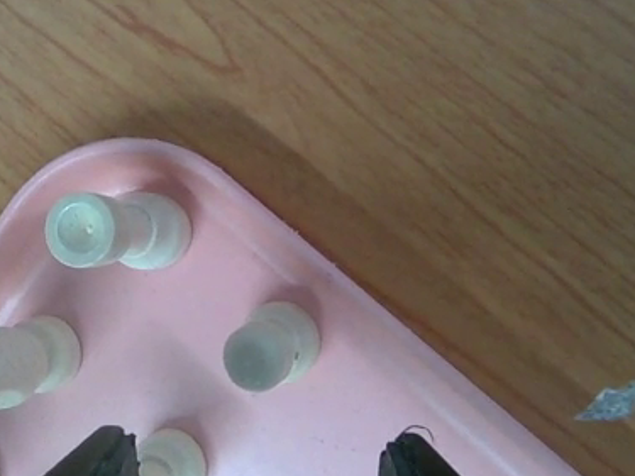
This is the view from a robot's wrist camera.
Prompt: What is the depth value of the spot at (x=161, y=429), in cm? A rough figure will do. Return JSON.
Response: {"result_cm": 14}

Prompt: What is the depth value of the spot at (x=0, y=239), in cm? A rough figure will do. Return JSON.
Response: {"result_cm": 14}

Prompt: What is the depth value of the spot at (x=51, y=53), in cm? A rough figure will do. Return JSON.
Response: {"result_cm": 15}

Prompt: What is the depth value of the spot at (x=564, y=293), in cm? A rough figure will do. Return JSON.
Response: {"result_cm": 13}

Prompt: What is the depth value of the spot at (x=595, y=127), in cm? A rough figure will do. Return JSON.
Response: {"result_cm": 13}

